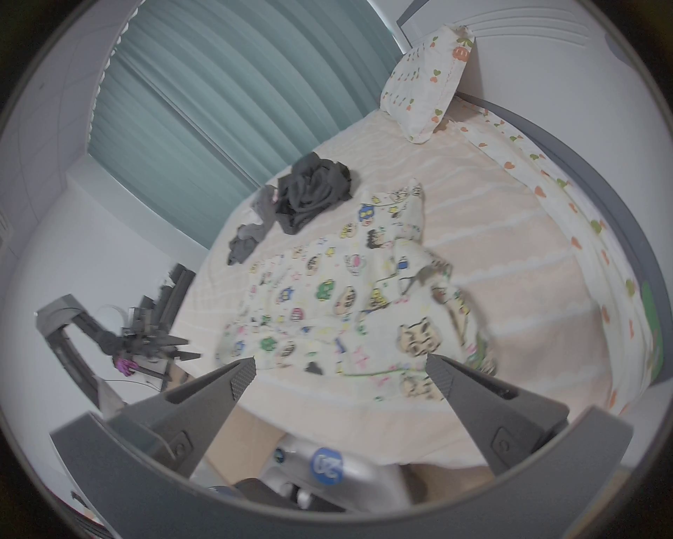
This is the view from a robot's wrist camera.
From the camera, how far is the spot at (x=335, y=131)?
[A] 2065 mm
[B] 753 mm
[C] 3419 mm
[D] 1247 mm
[D]
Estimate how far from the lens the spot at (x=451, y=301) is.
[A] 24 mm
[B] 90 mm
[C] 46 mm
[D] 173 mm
[D]
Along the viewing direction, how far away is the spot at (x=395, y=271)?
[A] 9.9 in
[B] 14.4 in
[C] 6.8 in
[A]
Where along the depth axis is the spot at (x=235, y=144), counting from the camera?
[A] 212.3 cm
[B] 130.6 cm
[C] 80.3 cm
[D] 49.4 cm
[B]
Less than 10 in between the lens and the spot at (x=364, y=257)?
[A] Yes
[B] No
[B]
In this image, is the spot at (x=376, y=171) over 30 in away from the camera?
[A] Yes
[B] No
[B]
